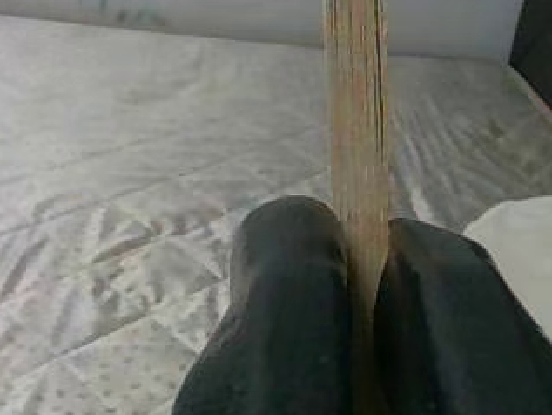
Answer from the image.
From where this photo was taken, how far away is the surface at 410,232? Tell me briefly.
The surface at 410,232 is at a depth of 3.4 in.
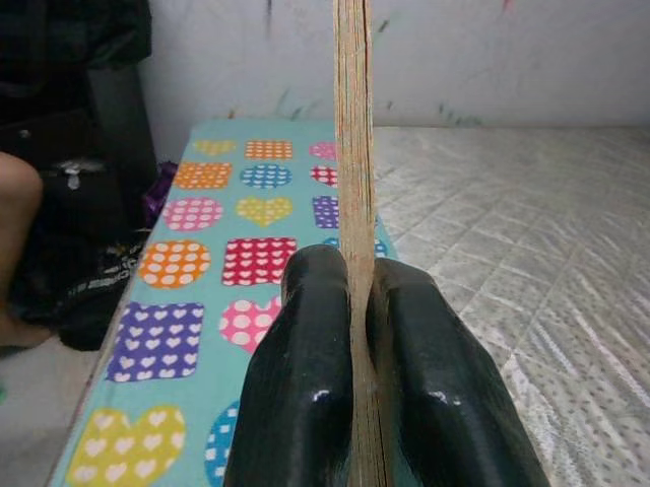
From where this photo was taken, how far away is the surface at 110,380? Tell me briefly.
The surface at 110,380 is at a depth of 20.6 in.
